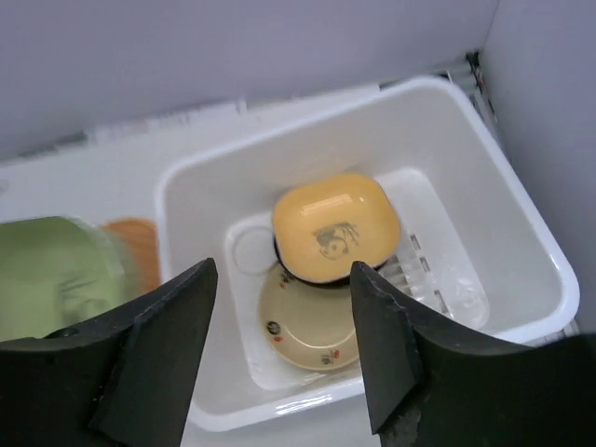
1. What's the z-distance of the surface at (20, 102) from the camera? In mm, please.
about 627 mm
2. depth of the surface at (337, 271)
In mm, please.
about 428 mm
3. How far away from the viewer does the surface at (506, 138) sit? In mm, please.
about 570 mm
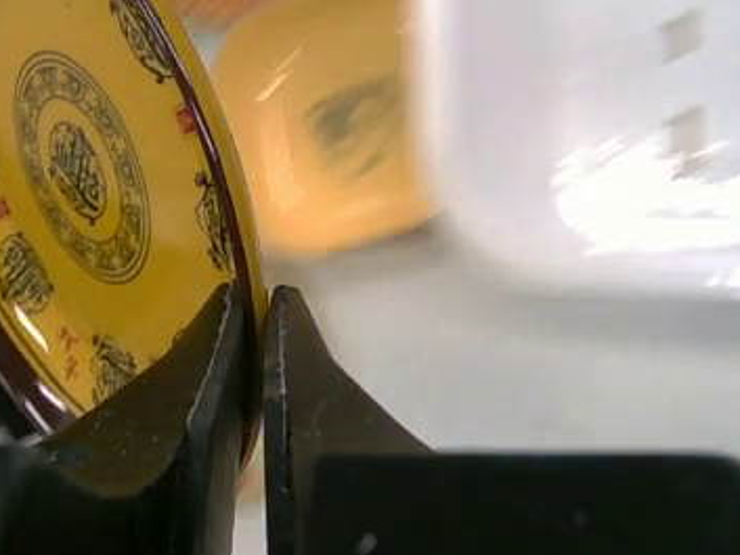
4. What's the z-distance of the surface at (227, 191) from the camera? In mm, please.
about 140 mm
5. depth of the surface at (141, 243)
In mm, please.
about 174 mm
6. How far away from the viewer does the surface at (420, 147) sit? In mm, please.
about 431 mm
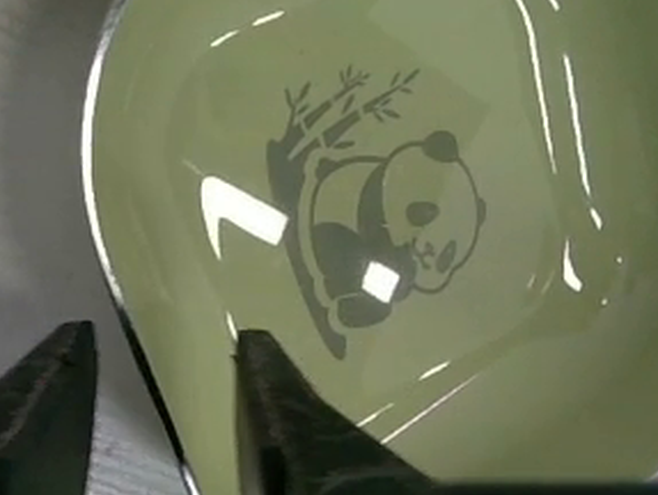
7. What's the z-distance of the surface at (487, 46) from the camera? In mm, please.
about 206 mm
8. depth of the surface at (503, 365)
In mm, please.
about 219 mm
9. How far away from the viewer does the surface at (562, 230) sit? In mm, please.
about 222 mm
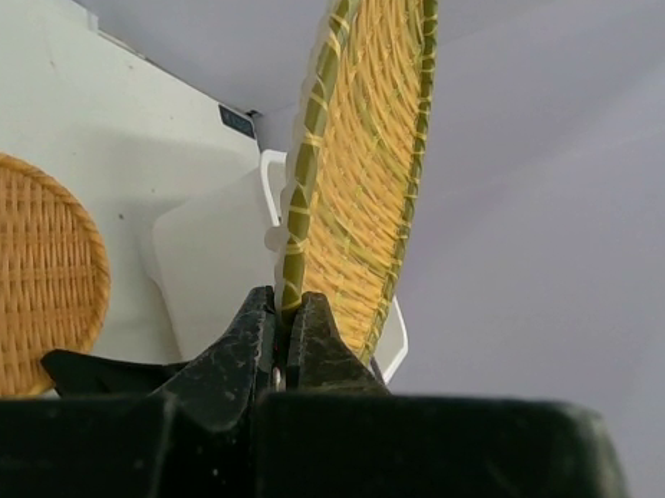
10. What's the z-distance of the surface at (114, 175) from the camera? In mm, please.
about 572 mm
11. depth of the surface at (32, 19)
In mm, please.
about 523 mm
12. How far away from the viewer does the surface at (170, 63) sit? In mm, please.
about 785 mm
